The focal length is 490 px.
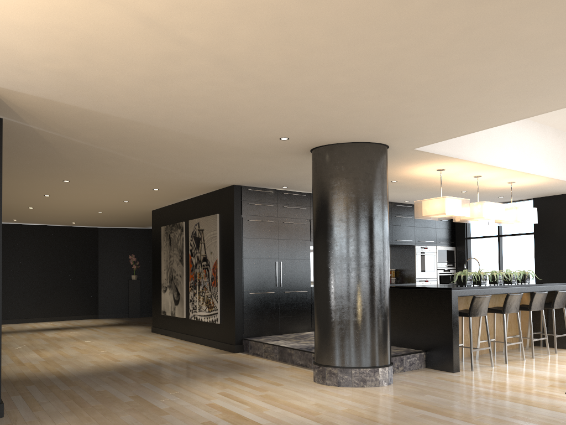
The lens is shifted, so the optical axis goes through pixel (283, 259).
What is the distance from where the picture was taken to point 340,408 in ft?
15.0

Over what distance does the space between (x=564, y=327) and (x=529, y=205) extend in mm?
3129

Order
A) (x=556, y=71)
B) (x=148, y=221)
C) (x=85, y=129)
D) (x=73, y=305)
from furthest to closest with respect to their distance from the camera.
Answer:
1. (x=73, y=305)
2. (x=148, y=221)
3. (x=85, y=129)
4. (x=556, y=71)

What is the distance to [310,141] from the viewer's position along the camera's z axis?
545 cm

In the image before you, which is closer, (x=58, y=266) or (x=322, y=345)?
(x=322, y=345)

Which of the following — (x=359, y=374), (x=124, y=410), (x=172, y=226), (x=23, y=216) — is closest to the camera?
(x=124, y=410)

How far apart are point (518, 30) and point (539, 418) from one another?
10.2 ft

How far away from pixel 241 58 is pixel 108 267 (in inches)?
493

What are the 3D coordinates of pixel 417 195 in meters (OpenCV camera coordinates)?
(2.57, -1.22, 9.35)

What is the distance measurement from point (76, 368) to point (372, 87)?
213 inches

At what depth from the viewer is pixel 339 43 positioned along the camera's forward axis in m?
3.13

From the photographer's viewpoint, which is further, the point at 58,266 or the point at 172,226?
the point at 58,266

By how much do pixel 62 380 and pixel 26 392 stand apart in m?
0.62

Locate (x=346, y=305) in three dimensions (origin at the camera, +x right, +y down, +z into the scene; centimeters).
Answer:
(71, 51, 546)

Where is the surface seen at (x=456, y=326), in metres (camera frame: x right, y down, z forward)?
(2.19, 0.85, 6.17)

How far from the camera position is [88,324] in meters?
13.0

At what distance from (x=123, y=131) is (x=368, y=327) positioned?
3332 millimetres

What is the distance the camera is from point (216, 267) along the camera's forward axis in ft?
27.4

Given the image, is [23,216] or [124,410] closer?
[124,410]

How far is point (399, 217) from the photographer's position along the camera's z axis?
10229 millimetres

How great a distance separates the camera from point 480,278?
6986 mm

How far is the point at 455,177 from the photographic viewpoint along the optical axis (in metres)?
7.59

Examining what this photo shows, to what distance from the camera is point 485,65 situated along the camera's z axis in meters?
3.49
